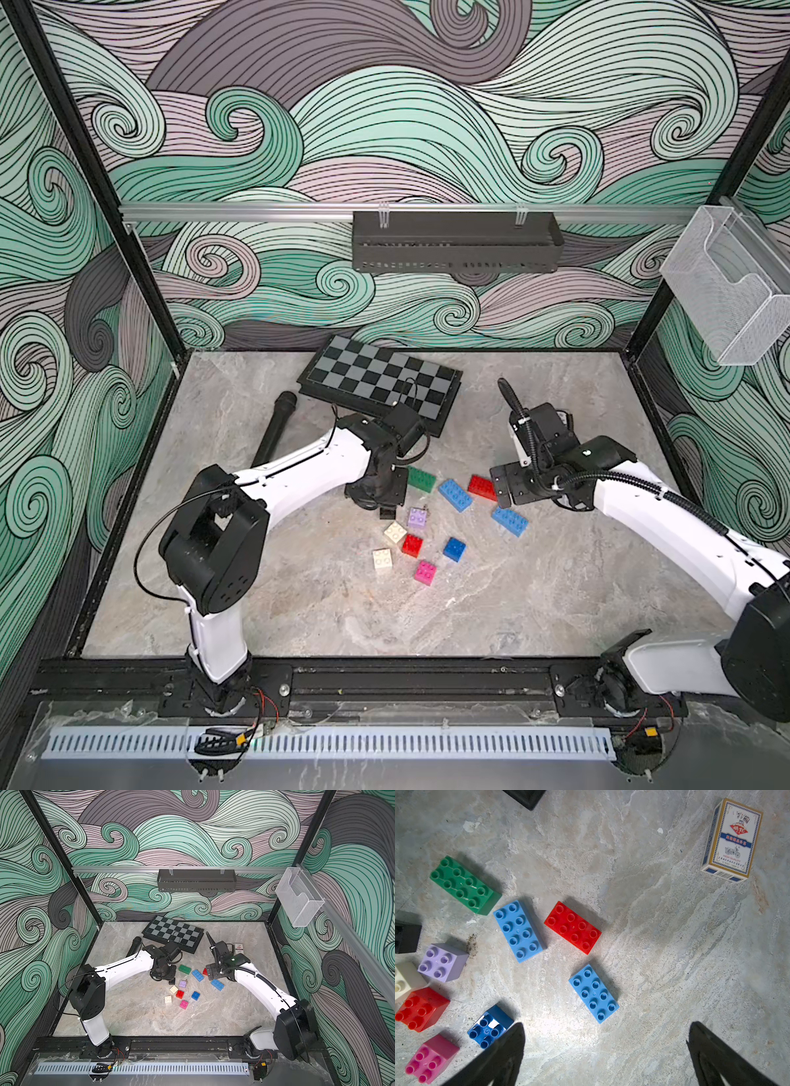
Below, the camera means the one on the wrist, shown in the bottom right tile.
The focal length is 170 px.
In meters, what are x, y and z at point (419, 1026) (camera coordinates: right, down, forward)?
(-0.189, 0.091, 0.199)

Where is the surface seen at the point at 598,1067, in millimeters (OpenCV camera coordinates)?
(8, 157, 219)

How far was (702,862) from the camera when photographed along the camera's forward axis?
21.9 centimetres

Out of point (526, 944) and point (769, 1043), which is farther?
point (769, 1043)

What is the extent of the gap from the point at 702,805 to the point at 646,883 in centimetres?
13.5

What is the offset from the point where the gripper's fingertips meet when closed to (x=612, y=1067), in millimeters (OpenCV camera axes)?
(19, 110, 123)

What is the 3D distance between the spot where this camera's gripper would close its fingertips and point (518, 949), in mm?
140

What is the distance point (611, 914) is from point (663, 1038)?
0.172m

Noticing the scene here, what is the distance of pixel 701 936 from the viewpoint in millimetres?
220

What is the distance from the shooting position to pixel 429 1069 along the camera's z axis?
0.196 m

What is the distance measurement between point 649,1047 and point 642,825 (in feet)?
0.924

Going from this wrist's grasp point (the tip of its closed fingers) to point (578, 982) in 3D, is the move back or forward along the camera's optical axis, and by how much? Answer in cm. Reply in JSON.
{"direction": "forward", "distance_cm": 10.3}

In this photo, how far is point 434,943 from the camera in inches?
8.51

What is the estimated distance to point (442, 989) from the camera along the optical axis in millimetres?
218

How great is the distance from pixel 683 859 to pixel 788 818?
0.175 meters

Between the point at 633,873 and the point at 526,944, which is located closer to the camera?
the point at 526,944

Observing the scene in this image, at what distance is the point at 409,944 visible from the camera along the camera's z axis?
20.5cm

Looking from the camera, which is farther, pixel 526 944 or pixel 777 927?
pixel 777 927

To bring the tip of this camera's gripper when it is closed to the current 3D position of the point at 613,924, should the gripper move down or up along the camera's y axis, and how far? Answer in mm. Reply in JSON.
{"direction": "up", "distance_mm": 66}

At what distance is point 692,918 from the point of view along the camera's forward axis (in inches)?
8.67

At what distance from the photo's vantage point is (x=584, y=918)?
21.9 cm

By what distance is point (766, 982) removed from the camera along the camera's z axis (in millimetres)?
221

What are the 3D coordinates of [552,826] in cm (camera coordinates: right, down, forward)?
(-5.1, -13.5, 21.9)

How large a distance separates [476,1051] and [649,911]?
0.276 meters
